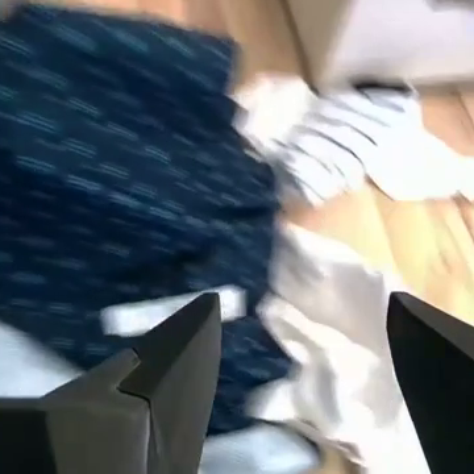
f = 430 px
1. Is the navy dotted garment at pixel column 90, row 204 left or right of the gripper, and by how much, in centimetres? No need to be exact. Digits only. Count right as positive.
-7
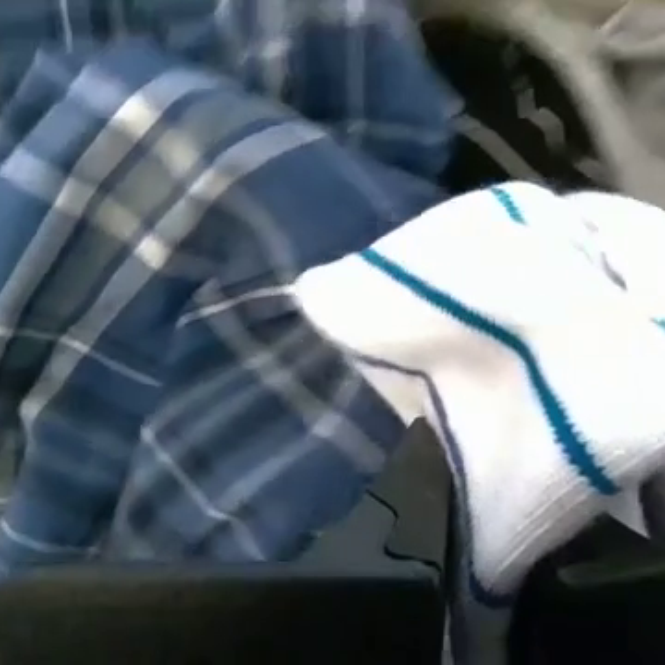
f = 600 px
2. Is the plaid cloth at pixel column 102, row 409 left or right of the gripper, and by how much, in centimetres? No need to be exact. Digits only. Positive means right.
-8
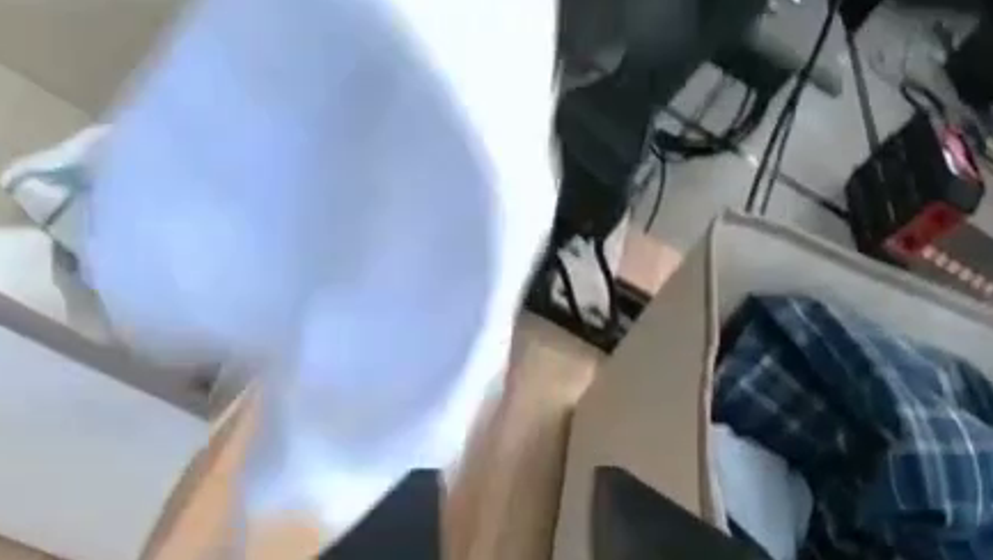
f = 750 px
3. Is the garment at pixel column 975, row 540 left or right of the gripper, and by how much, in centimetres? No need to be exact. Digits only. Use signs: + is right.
23
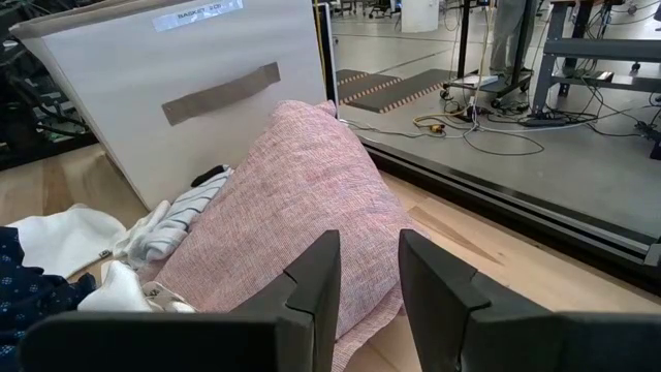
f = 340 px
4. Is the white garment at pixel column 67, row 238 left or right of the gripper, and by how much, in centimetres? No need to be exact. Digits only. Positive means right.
-29
